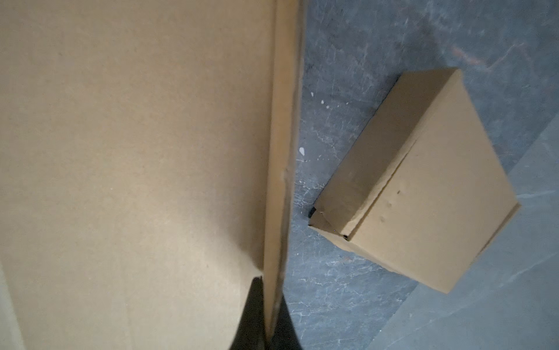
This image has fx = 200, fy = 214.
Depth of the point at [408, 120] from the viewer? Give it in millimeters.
174 millimeters
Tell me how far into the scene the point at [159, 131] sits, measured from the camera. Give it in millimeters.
97 millimeters
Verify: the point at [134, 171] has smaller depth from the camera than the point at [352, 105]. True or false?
true
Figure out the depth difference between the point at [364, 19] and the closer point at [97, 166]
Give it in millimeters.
74 millimeters
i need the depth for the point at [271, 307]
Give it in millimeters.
69 millimeters
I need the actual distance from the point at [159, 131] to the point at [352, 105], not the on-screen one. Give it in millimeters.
178 millimeters
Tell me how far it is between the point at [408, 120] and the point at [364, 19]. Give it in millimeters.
91 millimeters
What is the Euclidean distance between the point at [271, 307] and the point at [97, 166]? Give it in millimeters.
100 millimeters
